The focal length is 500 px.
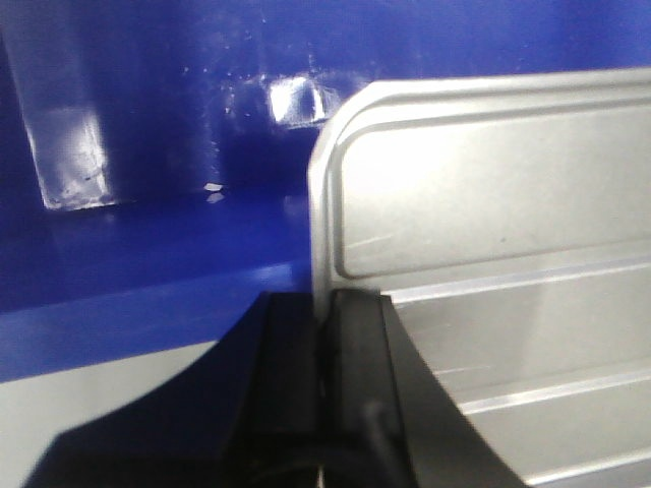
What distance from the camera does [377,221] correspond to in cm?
12.0

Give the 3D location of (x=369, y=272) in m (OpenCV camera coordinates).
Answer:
(0.014, 0.013, 0.129)

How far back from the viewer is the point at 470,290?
0.453 feet

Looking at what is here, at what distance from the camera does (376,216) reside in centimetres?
11.9

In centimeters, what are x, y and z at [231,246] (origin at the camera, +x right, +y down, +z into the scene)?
(-2.5, 0.8, 15.1)

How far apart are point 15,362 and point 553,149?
14.3 centimetres

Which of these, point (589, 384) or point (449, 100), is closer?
point (449, 100)

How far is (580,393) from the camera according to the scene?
0.526ft

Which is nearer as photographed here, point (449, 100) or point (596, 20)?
point (449, 100)

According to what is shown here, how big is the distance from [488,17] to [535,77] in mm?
192

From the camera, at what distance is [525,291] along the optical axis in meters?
0.14

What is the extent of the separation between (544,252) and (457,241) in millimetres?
27

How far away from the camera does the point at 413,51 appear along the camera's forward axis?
279 millimetres

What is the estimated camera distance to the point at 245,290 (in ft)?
0.44

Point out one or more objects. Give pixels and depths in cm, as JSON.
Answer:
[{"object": "blue box", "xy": [153, 61], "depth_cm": 25.8}]

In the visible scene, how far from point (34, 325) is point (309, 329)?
7.1 cm

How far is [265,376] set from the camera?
0.08 meters
